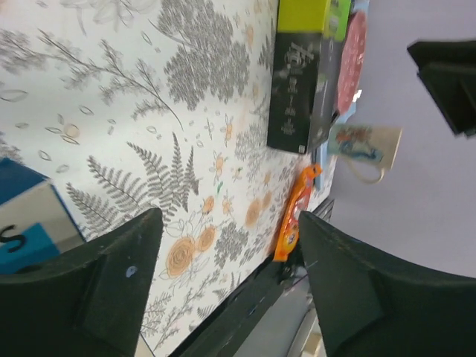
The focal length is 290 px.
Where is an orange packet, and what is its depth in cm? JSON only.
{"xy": [301, 191], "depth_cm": 50.8}
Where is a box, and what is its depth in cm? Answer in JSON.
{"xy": [311, 25], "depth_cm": 30.7}
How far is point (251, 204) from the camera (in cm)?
38.6
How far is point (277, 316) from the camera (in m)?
0.667
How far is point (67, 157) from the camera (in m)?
0.161
